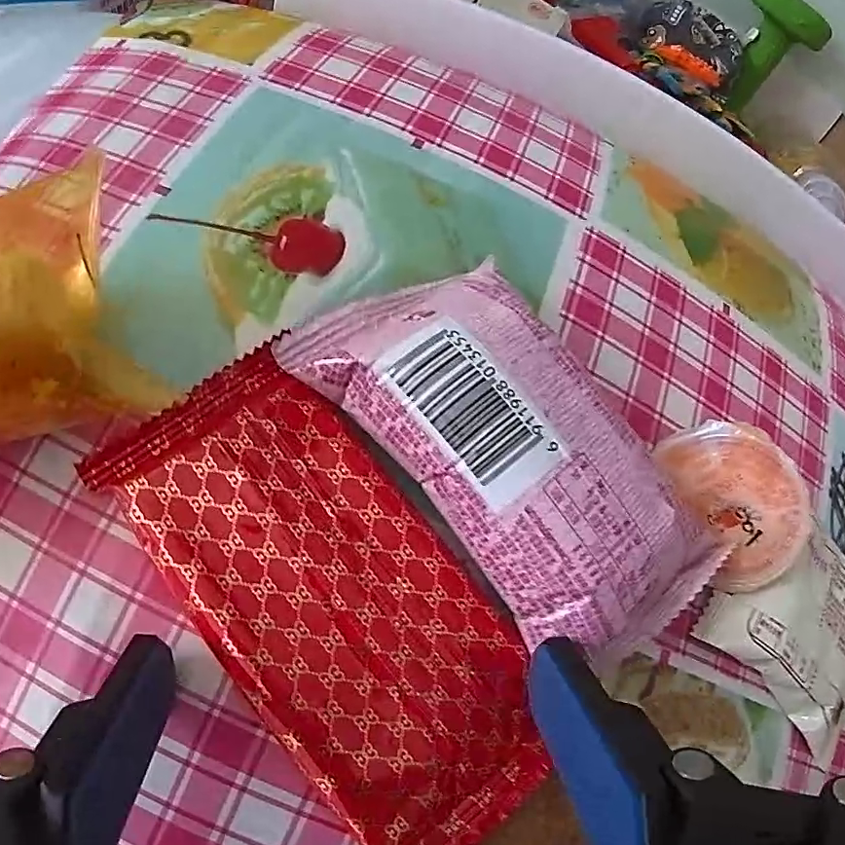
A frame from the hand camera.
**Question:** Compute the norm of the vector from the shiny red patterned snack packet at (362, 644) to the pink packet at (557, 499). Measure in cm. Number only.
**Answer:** 5

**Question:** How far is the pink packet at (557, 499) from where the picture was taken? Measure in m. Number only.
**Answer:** 0.11

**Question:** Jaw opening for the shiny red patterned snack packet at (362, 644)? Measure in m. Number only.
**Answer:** 0.05

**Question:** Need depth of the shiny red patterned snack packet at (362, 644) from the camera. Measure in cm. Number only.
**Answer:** 12

